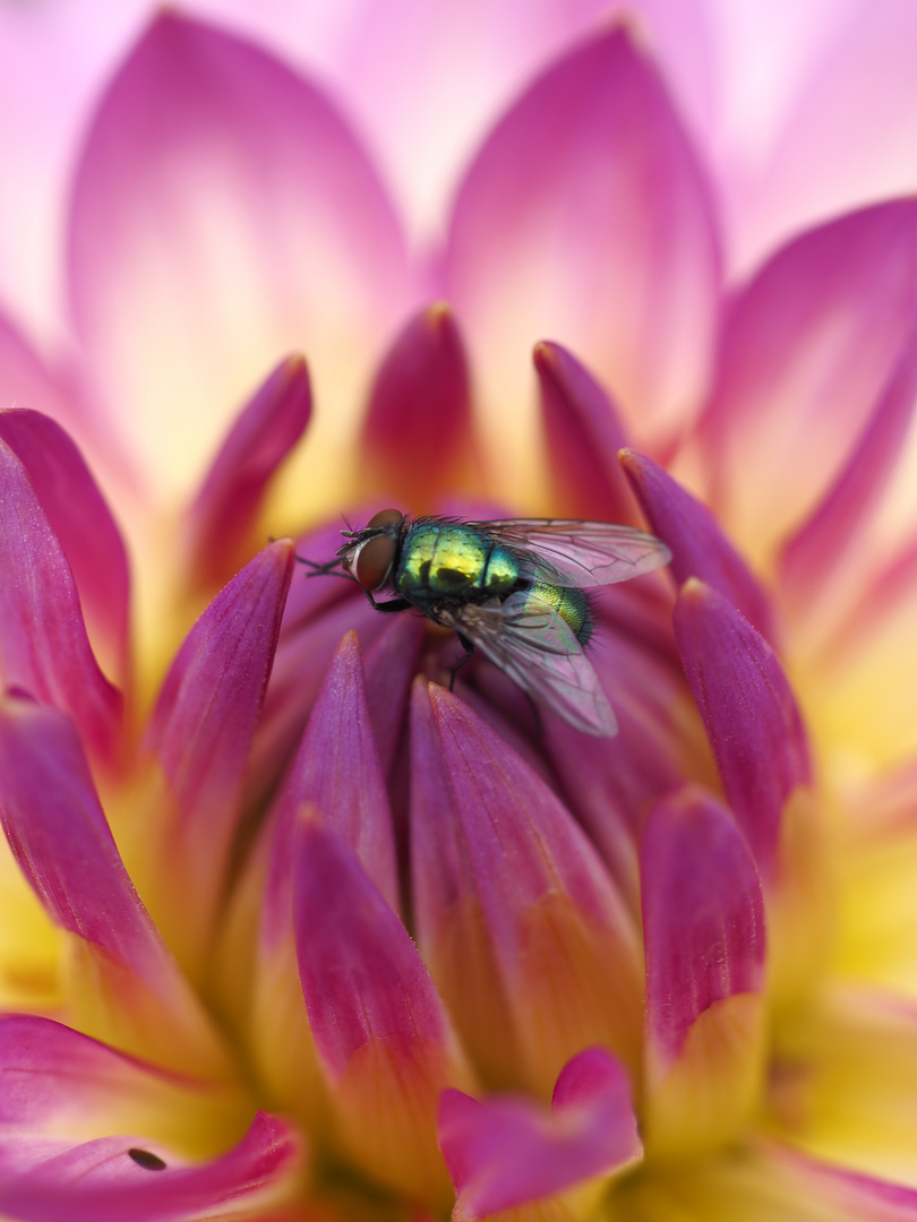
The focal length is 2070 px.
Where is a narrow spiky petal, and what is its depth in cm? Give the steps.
Position in the image: (346, 811)
Edge pixels: (276, 1098), (353, 631)
Apparent size = √((353 − 276)² + (1098 − 631)²) = 473 px
Real size ≈ 1.4 cm
Depth = focal length × real size ÷ apparent size = 2070 × 1.4 ÷ 473 = 6.1 cm
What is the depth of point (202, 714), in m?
0.061
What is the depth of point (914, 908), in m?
0.068
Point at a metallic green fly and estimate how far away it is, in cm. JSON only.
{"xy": [505, 594], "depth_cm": 6.8}
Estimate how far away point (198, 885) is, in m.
0.064
